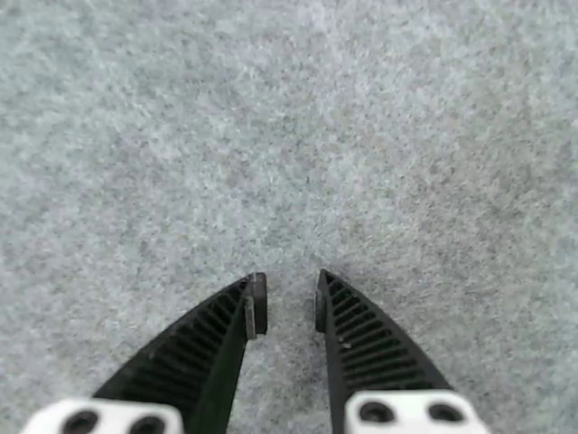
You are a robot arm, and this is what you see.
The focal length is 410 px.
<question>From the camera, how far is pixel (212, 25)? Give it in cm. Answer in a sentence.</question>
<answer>Pixel (212, 25) appears at a camera distance of 12.1 centimeters.</answer>
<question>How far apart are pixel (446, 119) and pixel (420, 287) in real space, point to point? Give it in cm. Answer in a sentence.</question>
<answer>The real-world distance between pixel (446, 119) and pixel (420, 287) is approximately 5.4 centimeters.</answer>
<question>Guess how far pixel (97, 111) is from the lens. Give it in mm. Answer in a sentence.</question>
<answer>The estimated depth of pixel (97, 111) from the camera is 122 millimeters.</answer>
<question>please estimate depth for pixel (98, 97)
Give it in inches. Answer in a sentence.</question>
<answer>Pixel (98, 97) sits 4.8 inches from the camera.</answer>
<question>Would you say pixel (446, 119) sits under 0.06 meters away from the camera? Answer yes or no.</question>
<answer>no</answer>
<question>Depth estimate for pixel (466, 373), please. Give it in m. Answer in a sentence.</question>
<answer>Pixel (466, 373) sits 0.140 meters from the camera.</answer>
